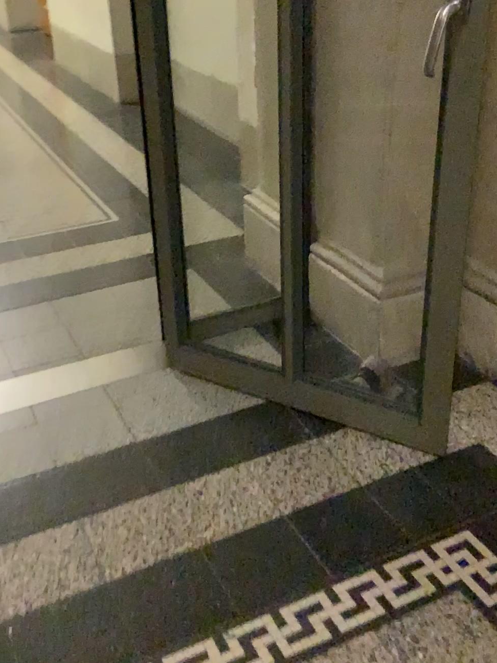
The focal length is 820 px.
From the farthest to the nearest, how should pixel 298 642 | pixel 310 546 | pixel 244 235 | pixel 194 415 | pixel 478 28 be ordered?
pixel 244 235, pixel 194 415, pixel 478 28, pixel 310 546, pixel 298 642

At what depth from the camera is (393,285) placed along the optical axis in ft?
7.45

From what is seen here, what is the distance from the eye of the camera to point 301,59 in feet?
5.77

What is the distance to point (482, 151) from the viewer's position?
2.07 metres

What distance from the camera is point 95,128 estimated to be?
16.1ft

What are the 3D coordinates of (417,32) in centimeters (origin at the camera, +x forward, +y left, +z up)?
(193, -41, 72)

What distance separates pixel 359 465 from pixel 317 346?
1.03 ft

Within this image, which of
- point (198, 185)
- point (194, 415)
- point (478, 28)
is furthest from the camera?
point (198, 185)

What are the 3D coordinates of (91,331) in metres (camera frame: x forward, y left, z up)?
(2.56, 0.49, 0.00)

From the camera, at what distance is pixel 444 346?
72.0 inches

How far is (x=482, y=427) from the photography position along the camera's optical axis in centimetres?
208

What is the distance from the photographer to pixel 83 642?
1.54 metres

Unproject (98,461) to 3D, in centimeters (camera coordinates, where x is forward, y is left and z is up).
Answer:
(199, 36, -31)

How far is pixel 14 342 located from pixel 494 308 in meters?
1.42

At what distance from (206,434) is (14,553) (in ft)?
1.82

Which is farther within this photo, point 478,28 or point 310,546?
point 478,28

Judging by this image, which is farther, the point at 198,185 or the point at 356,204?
the point at 198,185

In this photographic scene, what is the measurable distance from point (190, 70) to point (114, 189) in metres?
1.13

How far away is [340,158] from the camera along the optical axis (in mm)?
2172

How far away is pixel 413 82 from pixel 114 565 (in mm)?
1328

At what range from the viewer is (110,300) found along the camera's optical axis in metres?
2.74

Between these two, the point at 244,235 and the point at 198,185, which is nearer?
the point at 244,235

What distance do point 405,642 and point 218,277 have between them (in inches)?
61.7
